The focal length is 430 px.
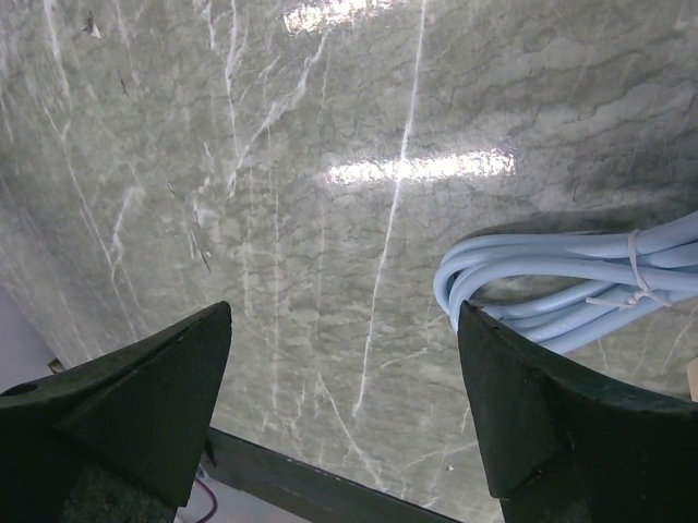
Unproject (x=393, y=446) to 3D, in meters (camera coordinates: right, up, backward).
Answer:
(0.029, -0.152, -0.347)

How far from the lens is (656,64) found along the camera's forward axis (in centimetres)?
14.2

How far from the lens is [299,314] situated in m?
0.31

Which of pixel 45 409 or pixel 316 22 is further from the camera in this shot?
pixel 316 22

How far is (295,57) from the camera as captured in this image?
8.08 inches

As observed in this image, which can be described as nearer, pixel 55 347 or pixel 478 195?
pixel 478 195

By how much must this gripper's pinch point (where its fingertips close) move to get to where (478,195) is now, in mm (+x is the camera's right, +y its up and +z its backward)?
(61, 48, -49)

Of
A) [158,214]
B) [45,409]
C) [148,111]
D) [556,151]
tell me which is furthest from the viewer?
[158,214]

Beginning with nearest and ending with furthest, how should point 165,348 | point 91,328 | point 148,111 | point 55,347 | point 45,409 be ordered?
point 45,409, point 165,348, point 148,111, point 91,328, point 55,347

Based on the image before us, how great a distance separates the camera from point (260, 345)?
1.192 ft

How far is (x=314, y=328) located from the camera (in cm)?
31.3

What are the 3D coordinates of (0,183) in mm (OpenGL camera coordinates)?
(-373, 79, -443)

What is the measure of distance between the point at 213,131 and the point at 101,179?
0.15 meters

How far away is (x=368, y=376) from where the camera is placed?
0.31 metres

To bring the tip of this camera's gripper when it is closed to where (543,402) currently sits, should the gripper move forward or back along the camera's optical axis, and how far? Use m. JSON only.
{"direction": "back", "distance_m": 0.073}

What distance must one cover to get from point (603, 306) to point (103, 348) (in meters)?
0.59

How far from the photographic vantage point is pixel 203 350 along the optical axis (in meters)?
0.12

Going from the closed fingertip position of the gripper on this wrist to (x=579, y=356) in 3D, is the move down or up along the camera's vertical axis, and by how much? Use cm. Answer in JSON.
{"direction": "down", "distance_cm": 3.1}

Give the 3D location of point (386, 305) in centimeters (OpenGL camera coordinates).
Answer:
(1.8, -2.8, -26.4)

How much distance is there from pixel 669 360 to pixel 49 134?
45.0 cm

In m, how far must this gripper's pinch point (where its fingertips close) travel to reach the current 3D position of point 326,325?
0.16

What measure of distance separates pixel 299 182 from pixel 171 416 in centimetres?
16.4

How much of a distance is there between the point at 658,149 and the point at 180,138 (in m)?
0.26

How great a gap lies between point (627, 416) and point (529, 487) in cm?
4.0

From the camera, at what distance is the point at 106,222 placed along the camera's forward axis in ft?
1.25

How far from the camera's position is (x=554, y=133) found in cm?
16.8

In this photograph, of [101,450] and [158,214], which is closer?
[101,450]
